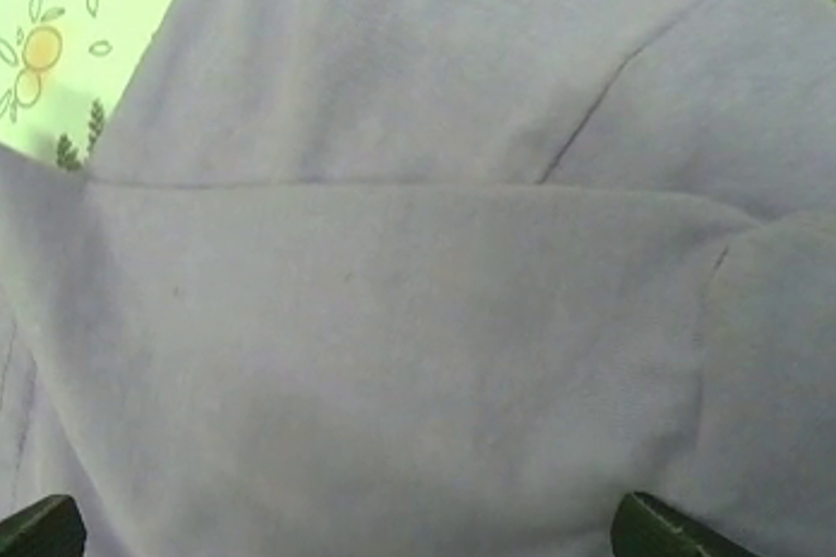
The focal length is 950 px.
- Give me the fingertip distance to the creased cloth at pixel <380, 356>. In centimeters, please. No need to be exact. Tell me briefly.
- Around 3 centimeters, I'd say.
